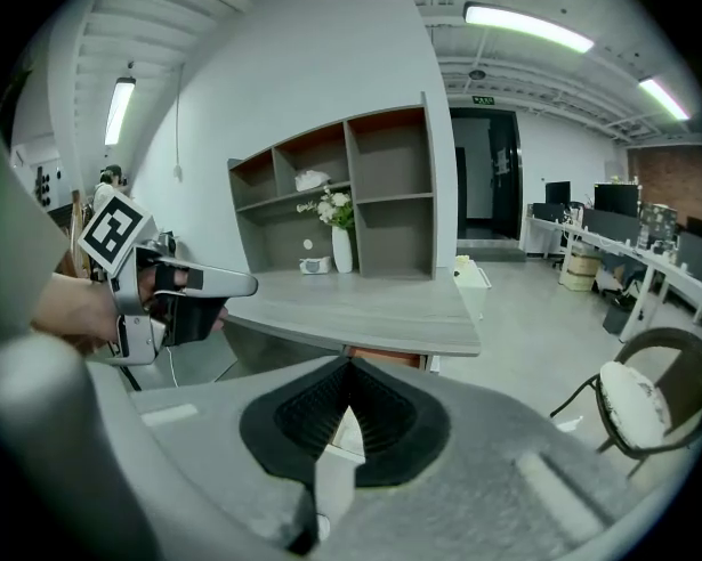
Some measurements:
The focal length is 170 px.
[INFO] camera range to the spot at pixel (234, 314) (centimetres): 48
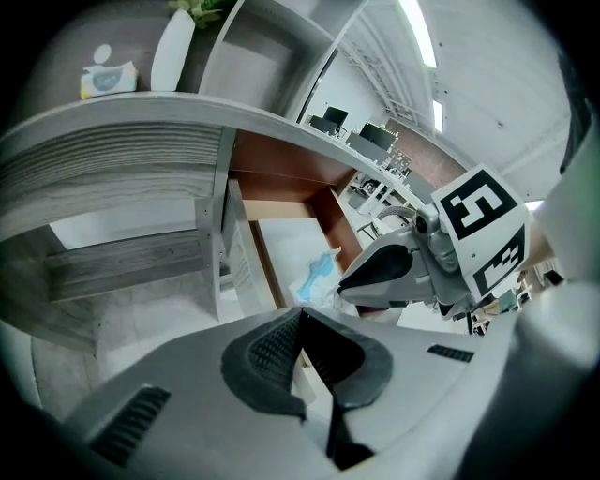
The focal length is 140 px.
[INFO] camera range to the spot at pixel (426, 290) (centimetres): 10
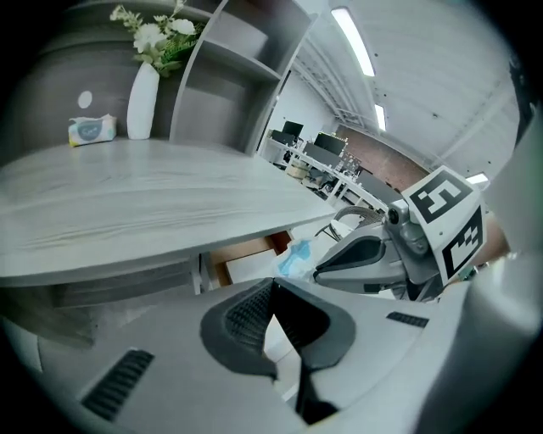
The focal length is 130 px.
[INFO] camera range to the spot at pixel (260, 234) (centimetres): 13
